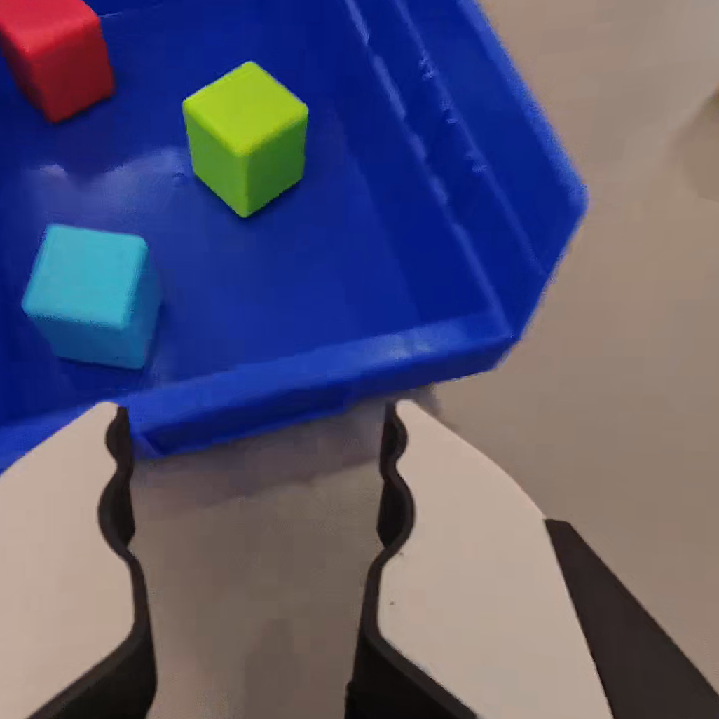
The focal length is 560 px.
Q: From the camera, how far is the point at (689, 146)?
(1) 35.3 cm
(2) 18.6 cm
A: (1) 35.3 cm
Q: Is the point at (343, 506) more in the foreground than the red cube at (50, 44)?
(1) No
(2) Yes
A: (2) Yes
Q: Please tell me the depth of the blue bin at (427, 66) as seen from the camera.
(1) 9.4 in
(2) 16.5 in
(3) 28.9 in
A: (1) 9.4 in
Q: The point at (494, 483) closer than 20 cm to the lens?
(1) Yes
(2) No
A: (1) Yes
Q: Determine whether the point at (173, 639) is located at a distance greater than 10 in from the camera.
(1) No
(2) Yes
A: (1) No
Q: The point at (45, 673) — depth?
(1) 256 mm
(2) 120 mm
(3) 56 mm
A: (3) 56 mm
